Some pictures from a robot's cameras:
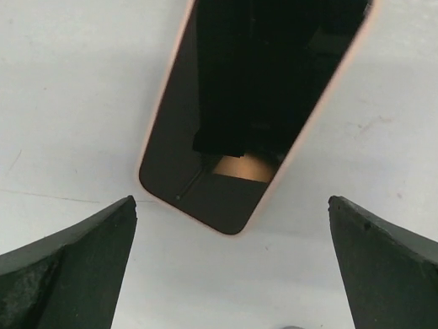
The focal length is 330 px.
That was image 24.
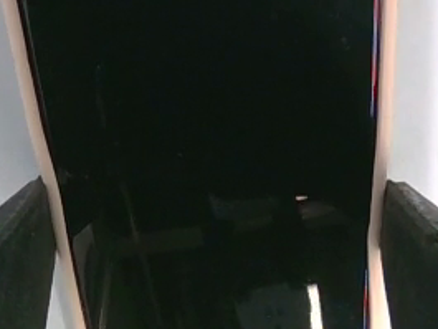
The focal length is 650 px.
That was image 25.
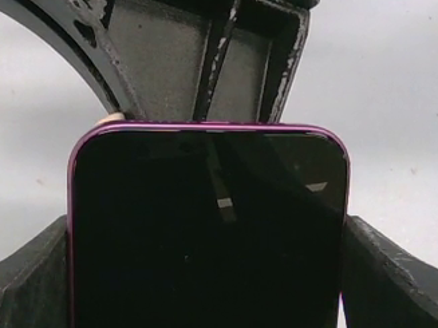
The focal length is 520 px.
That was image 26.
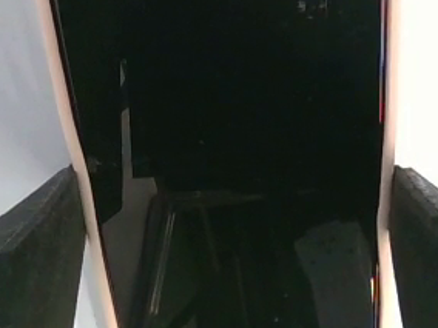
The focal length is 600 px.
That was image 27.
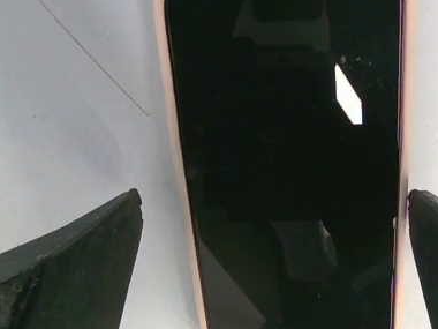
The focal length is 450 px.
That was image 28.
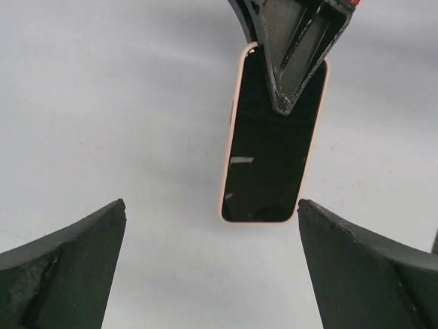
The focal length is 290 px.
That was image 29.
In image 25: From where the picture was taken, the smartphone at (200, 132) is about 13.0cm away.
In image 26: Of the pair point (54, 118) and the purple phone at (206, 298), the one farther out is point (54, 118).
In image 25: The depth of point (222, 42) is 12.1cm.
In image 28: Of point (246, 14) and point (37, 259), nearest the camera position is point (37, 259).
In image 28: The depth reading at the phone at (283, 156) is 14.2cm.
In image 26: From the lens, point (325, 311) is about 13.9cm away.
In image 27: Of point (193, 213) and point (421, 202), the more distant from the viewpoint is point (193, 213).
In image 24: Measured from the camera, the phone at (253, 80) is 15.1cm away.
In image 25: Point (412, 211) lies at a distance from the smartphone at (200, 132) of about 4.4cm.
